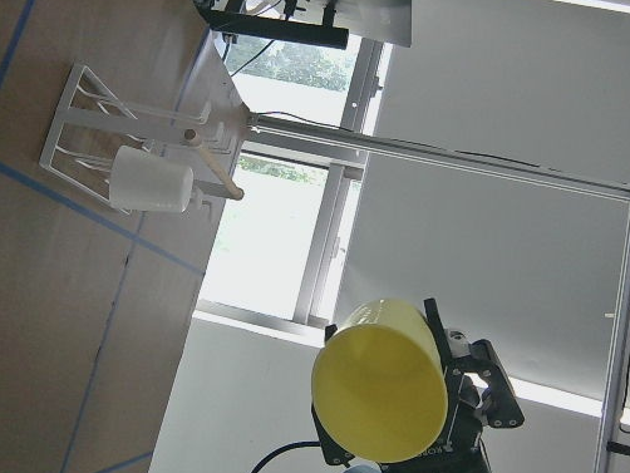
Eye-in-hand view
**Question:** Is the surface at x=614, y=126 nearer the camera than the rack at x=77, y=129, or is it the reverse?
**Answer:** That's the rack at x=77, y=129.

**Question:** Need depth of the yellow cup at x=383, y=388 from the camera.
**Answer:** 15.1 inches from the camera.

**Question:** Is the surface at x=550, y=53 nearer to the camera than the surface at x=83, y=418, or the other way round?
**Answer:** Looks like the surface at x=83, y=418.

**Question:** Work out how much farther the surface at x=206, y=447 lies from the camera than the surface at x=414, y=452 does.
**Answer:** The gap is 79.6 inches.

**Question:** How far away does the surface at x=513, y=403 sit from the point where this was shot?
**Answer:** Depth: 17.3 inches.

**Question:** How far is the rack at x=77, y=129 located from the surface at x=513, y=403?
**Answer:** My estimate is 23.2 inches.

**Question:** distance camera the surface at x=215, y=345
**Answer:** I'd say 97.6 inches.

